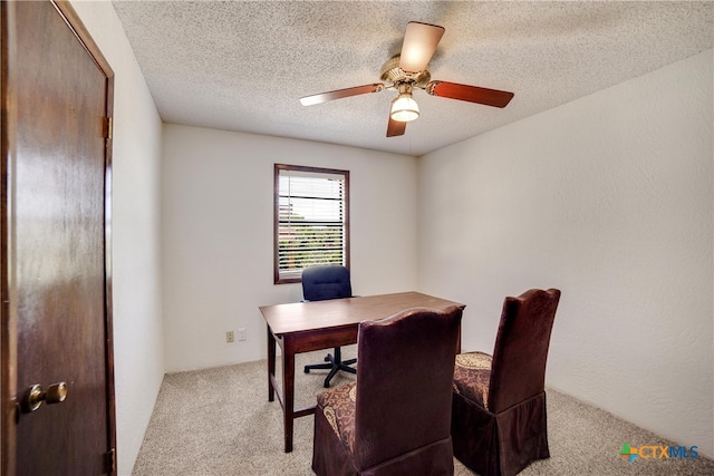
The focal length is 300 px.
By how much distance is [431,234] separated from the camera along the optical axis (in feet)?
13.3

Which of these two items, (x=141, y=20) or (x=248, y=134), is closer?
(x=141, y=20)

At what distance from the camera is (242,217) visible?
3.27m

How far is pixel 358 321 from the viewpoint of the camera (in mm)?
2047

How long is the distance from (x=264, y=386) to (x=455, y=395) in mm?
1720

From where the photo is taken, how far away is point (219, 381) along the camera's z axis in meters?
2.81

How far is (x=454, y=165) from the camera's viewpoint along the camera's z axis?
371 centimetres

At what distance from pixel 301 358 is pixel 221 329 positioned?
35.8 inches

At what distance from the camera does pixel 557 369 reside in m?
2.63

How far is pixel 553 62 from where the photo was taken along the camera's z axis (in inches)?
76.7

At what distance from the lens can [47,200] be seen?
0.86 metres

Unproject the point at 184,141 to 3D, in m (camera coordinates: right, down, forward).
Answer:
(-1.73, -0.97, 3.05)

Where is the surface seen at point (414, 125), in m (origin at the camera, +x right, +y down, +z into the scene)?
(0.59, -1.15, 3.09)

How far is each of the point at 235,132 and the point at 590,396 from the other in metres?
4.03

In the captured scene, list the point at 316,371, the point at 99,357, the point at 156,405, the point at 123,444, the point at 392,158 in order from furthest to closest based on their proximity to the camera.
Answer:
the point at 392,158 > the point at 316,371 > the point at 156,405 > the point at 123,444 > the point at 99,357

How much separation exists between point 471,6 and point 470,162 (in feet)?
7.20

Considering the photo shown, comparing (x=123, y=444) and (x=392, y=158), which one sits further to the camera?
(x=392, y=158)

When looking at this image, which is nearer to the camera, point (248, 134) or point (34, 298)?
point (34, 298)

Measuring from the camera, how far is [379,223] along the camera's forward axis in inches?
160

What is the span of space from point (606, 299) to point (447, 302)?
116cm

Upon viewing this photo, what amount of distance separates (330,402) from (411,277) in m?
2.84

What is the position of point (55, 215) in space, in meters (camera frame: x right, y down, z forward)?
(-0.90, -0.07, 0.90)

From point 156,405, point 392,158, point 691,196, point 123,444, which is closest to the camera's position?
point 123,444
